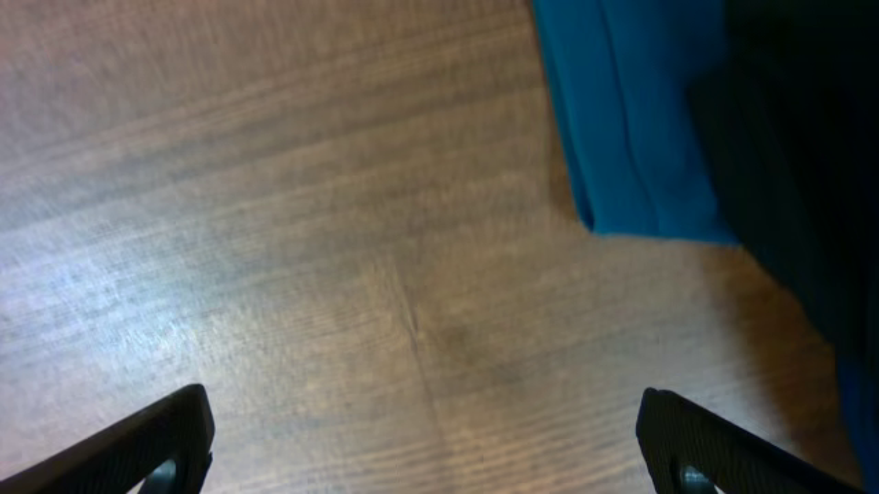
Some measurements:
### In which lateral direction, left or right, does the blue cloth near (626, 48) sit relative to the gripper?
Right

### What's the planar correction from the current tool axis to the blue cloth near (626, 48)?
Right 63 millimeters, up 70 millimeters

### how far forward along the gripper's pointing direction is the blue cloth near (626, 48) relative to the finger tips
90 millimeters

